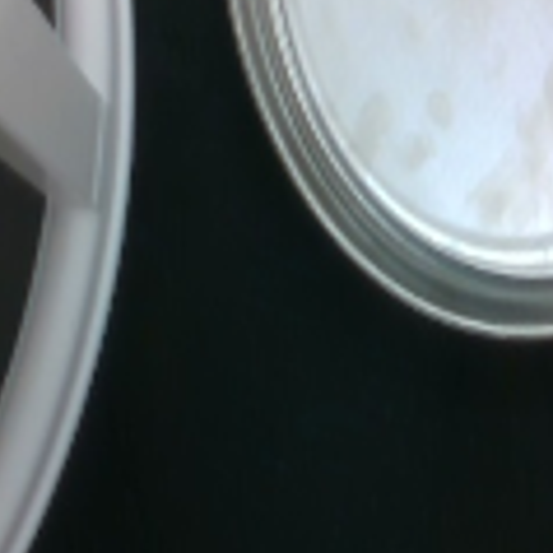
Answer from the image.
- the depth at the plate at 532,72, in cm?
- 32.1 centimeters
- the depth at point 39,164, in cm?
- 24.5 centimeters
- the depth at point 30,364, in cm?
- 30.4 centimeters
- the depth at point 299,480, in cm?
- 31.8 centimeters
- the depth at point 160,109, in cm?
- 32.6 centimeters
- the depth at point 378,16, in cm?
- 32.4 centimeters
